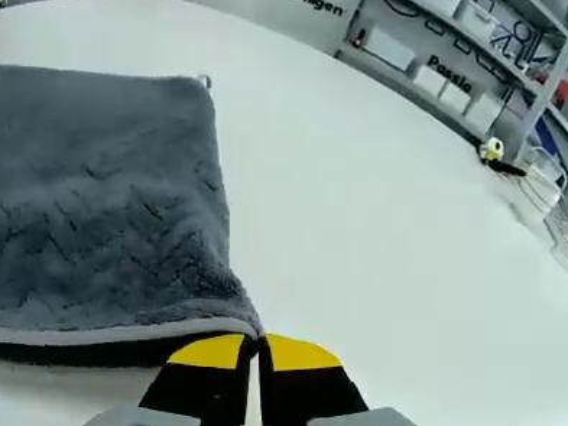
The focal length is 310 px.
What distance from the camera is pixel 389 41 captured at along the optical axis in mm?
1933

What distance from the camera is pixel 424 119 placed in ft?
2.704

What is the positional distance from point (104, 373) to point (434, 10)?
228.6 cm

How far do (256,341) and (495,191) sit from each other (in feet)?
2.572

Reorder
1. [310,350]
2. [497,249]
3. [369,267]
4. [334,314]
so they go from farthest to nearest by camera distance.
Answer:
[497,249] → [369,267] → [334,314] → [310,350]

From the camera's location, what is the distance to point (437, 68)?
2190mm

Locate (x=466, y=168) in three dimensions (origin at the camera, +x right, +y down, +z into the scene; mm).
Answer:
(451, -102, 651)

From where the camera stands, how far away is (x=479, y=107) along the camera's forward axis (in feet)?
6.319

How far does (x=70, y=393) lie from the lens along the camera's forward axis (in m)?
0.101

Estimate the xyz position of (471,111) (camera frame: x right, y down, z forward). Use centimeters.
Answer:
(149.8, -75.4, 197.6)

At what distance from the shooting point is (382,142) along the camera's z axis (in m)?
0.492

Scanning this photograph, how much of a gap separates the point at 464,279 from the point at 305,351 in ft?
0.964

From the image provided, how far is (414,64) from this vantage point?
2044 mm

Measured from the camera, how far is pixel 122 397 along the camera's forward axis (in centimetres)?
11.2

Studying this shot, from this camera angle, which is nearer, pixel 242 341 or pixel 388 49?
pixel 242 341

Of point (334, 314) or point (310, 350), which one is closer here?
point (310, 350)

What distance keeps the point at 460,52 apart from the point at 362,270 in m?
2.704

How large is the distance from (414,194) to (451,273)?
135 millimetres

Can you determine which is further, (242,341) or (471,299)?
(471,299)

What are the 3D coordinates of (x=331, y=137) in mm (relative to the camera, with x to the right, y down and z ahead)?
(67, -103, 411)

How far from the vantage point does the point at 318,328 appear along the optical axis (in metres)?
0.191

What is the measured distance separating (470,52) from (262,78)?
98.94 inches

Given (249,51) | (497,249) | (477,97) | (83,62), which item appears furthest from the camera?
(477,97)
